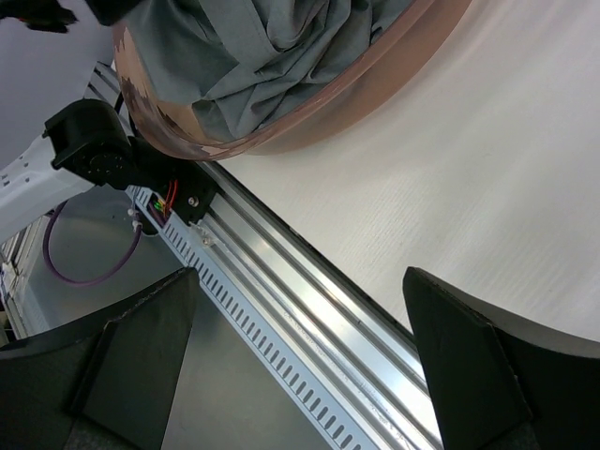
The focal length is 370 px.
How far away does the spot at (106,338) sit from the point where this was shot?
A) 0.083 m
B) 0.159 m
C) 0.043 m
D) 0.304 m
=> A
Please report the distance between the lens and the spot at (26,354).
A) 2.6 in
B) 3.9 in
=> A
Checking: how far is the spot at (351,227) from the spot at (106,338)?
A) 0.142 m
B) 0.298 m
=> B
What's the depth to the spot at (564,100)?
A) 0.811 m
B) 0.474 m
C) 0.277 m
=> C
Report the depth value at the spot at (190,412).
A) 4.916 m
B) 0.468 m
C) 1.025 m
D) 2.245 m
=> B
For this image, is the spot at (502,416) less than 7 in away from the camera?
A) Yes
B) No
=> A
